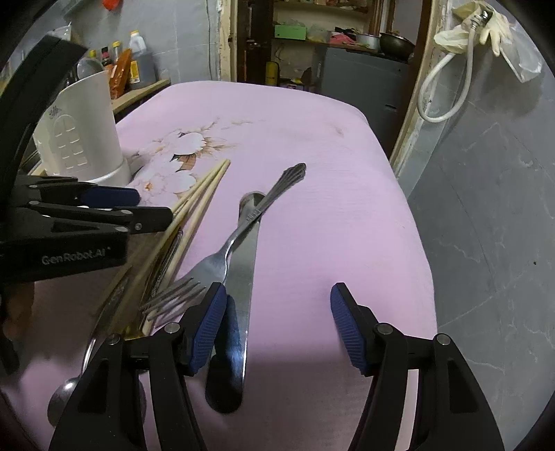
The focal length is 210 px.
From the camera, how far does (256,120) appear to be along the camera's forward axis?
0.898 ft

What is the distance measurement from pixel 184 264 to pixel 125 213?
0.054m

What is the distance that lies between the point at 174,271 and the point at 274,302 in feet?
0.233

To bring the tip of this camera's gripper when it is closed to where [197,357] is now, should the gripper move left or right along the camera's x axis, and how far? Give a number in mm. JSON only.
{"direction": "left", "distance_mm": 30}

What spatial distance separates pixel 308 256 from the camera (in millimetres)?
142

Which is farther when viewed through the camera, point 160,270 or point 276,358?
point 160,270

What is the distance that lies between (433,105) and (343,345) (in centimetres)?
84.5

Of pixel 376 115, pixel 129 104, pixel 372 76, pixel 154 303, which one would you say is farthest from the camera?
pixel 376 115

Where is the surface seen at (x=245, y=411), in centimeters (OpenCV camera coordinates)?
(-1.6, 9.4, 8.2)

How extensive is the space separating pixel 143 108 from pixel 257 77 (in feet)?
3.934

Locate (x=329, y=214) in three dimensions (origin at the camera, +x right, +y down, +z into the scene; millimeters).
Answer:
(43, -13, 166)

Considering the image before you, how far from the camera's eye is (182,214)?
16.6 centimetres

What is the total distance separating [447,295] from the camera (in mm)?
495

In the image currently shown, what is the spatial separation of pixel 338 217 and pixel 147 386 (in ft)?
0.585

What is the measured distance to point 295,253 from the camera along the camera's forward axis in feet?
0.472

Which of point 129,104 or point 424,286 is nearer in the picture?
point 424,286

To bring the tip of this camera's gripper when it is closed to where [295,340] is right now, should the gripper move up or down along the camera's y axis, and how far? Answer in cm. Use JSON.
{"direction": "down", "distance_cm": 2.4}

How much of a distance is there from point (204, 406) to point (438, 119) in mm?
850

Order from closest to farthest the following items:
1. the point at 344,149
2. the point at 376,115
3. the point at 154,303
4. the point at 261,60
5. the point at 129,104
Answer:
the point at 154,303
the point at 344,149
the point at 129,104
the point at 376,115
the point at 261,60

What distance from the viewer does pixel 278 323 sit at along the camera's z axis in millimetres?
115

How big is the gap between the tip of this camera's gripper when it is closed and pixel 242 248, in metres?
0.039

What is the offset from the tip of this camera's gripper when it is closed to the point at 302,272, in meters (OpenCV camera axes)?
(0.016, -0.010, 0.006)

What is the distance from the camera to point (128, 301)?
0.114 m

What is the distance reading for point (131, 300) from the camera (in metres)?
0.115

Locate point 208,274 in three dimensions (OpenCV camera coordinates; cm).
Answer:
(-4.4, 2.8, 13.4)

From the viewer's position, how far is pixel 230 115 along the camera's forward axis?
0.284 metres

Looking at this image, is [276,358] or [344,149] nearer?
[276,358]
